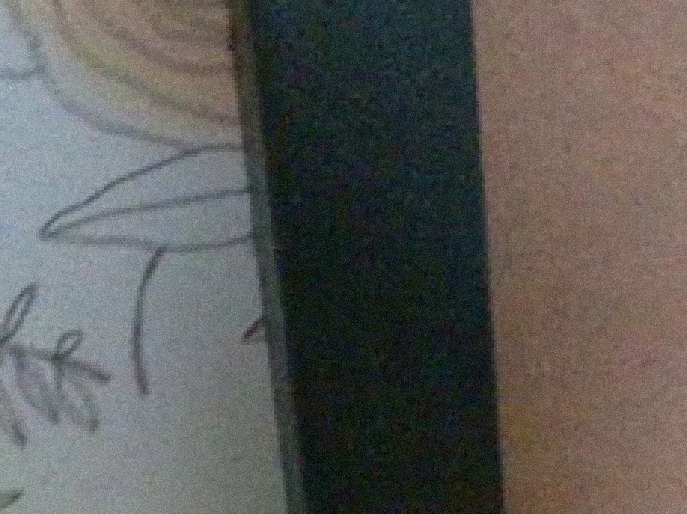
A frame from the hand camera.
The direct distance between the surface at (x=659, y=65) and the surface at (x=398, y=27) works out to 2.8 centimetres.
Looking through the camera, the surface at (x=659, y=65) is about 9.1 centimetres away.
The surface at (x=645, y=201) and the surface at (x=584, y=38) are 1.5 centimetres apart.
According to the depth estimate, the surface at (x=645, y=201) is 9.2 centimetres from the camera.
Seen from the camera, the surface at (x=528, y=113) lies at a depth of 8.9 centimetres.
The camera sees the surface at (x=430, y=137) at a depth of 7.8 centimetres.
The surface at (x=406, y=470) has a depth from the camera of 7.9 centimetres.
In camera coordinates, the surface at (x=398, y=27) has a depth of 7.6 centimetres.
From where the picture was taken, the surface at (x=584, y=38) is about 9.0 centimetres away.
